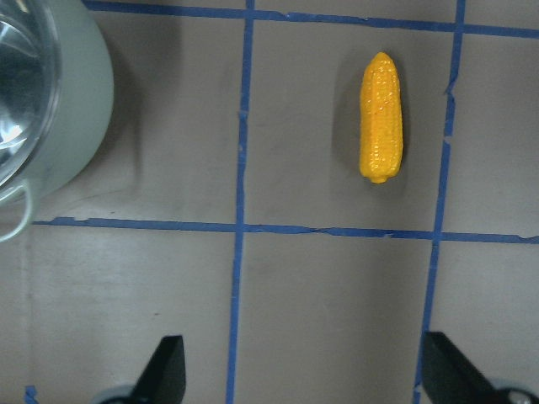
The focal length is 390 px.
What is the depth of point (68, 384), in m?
0.470
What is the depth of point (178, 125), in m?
0.434
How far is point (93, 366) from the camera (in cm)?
46.8
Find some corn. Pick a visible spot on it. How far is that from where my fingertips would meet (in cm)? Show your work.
Where the fingertips would meet: pixel (300, 345), depth ~ 16.0 cm
Corn: pixel (381, 151), depth ~ 40.5 cm
Ahead = object depth - fingertip depth = 40.5 - 16.0 = 24.5 cm
Right of the fingertips ~ 10.0 cm
Down from the fingertips ~ -11.0 cm
Distance = sqrt(ahead**2 + right**2 + down**2) = sqrt(24.5**2 + 10.0**2 + (-11.0)**2) = 28.7 cm
